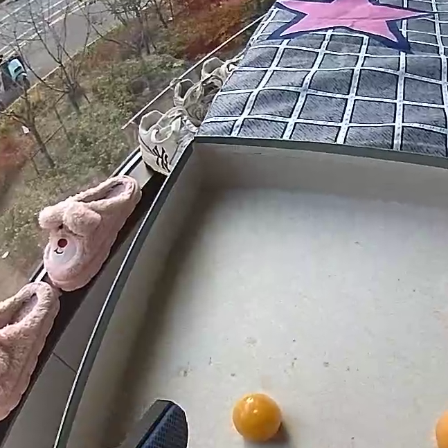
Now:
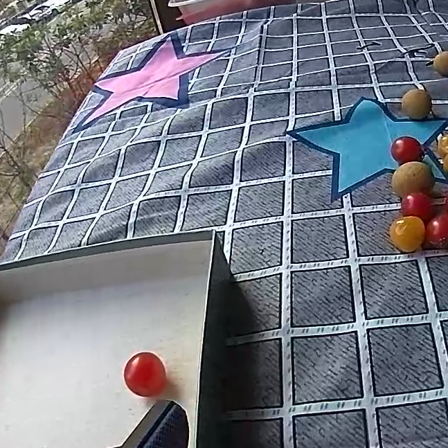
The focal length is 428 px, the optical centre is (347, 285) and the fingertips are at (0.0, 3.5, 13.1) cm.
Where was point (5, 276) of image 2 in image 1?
[245, 153]
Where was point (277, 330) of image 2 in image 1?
out of view
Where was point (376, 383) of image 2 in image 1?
out of view
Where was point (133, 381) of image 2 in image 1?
out of view
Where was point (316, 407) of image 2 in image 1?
out of view
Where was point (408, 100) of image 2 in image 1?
out of view
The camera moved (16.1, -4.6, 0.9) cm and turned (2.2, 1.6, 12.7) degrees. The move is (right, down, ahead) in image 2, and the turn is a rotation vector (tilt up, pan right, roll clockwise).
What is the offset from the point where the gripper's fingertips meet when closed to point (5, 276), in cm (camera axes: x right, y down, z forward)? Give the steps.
Match in image 1: (245, 153)
Lens distortion: too large to triangulate
Depth by eye ≈ 22.8 cm
Right of the camera ≈ -23.8 cm
Down from the camera ≈ -0.7 cm
From the fingertips = (right, down, depth) - fingertips = (-23.8, -0.7, 22.8) - (0.0, 3.5, 13.1) = (-23.8, -4.2, 9.7) cm
Would closing now pinch that exact spot? no
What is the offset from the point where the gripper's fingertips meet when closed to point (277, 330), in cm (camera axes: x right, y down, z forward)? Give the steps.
Match in image 1: out of view, so can't triangulate
Depth by eye ≈ 22.1 cm
Right of the camera = (x - centre x) * depth / focal length = (277 - 347) * 22.1 / 428 = -3.6 cm
Down from the camera = (y - centre y) * depth / focal length = (330 - 285) * 22.1 / 428 = 2.3 cm
From the fingertips = (right, down, depth) - fingertips = (-3.6, 2.3, 22.1) - (0.0, 3.5, 13.1) = (-3.6, -1.2, 9.0) cm
Would closing now pinch that exact spot? no
